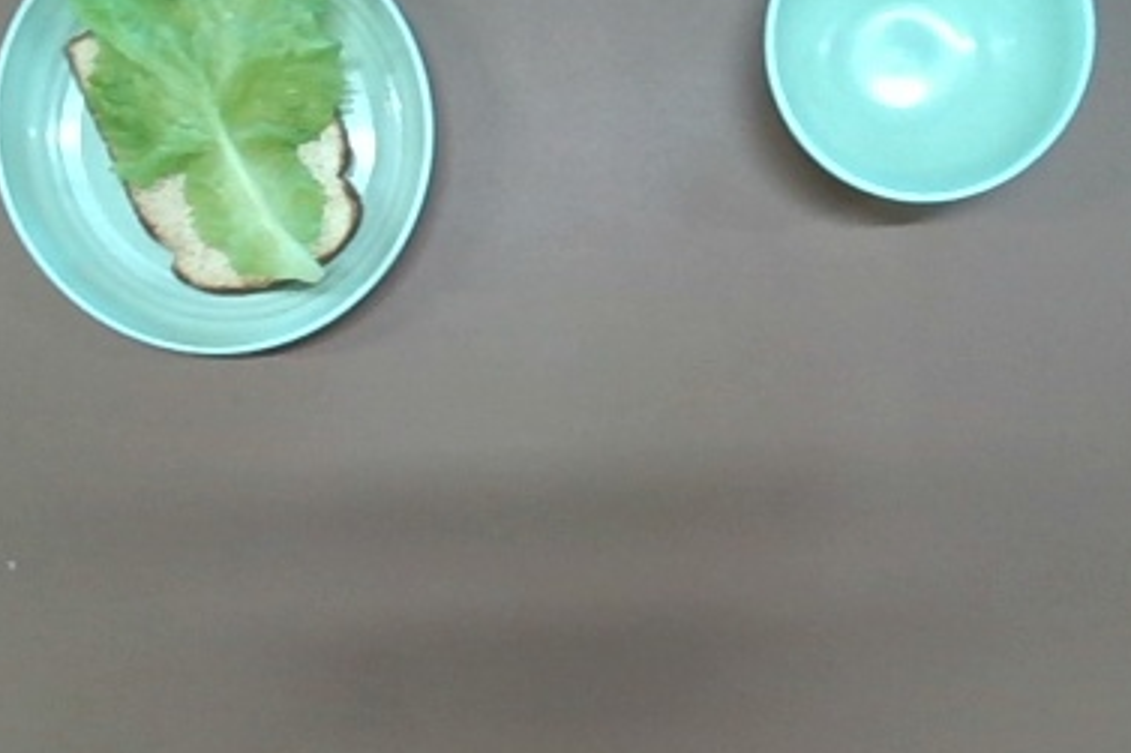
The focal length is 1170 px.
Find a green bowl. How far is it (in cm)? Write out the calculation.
Position in the image: (931, 13)
Edge pixels: (766, 36), (1093, 36)
Apparent size = 1093 - 766 = 327 px
Physical size ≈ 13.5 cm
Distance from the camera = focal length * physical size / apparent size = 1170 * 13.5 / 327 = 48.3 cm
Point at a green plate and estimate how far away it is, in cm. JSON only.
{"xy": [73, 214], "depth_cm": 53.4}
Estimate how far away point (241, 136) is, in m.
0.509
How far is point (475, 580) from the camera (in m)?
0.564
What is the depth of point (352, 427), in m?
0.557
